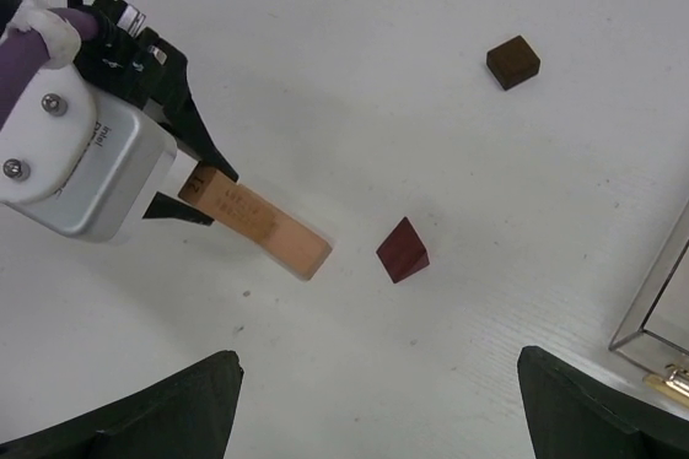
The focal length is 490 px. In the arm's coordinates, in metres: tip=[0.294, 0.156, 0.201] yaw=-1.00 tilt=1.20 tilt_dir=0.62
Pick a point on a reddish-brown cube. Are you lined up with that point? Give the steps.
Reddish-brown cube: at (403, 249)
Where the gripper would land if it went straight down: (428, 411)
Error right in the picture ≈ -0.012 m
Error up in the picture ≈ 0.106 m
Picture right, in the arm's axes = (cos(yaw), sin(yaw)) = (cos(-1.00), sin(-1.00)) = (0.540, -0.841)
Picture up, in the arm's axes = (-sin(yaw), cos(yaw)) = (0.841, 0.540)
Move = error right × picture right + error up × picture up = -0.012 × (0.540, -0.841) + 0.106 × (0.841, 0.540) = (0.083, 0.067) m
Goal = tip + move = (0.294, 0.156) + (0.083, 0.067) = (0.377, 0.223) m
Length of the move = √(0.083² + 0.067²) = 0.107 m
Lined up (within 0.02 m)? 0.107 ≥ 0.02, so no
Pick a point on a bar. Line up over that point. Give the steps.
Bar: at (270, 232)
Where the gripper would land if it went straight down: (428, 411)
Error right in the picture ≈ -0.105 m
Error up in the picture ≈ 0.125 m
Picture right, in the arm's axes = (cos(yaw), sin(yaw)) = (cos(-1.00), sin(-1.00)) = (0.540, -0.841)
Picture up, in the arm's axes = (-sin(yaw), cos(yaw)) = (0.841, 0.540)
Move = error right × picture right + error up × picture up = -0.105 × (0.540, -0.841) + 0.125 × (0.841, 0.540) = (0.048, 0.156) m
Goal = tip + move = (0.294, 0.156) + (0.048, 0.156) = (0.342, 0.312) m
Length of the move = √(0.048² + 0.156²) = 0.163 m
Lined up already (within 0.02 m)? 0.163 ≥ 0.02, so no
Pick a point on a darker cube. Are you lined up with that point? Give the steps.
Darker cube: at (512, 61)
Where the gripper would land if it went straight down: (428, 411)
Error right in the picture ≈ 0.074 m
Error up in the picture ≈ 0.251 m
Picture right, in the arm's axes = (cos(yaw), sin(yaw)) = (cos(-1.00), sin(-1.00)) = (0.540, -0.841)
Picture up, in the arm's axes = (-sin(yaw), cos(yaw)) = (0.841, 0.540)
Move = error right × picture right + error up × picture up = 0.074 × (0.540, -0.841) + 0.251 × (0.841, 0.540) = (0.251, 0.073) m
Goal = tip + move = (0.294, 0.156) + (0.251, 0.073) = (0.545, 0.229) m
Length of the move = √(0.251² + 0.073²) = 0.261 m
Lined up (within 0.02 m)? 0.261 ≥ 0.02, so no
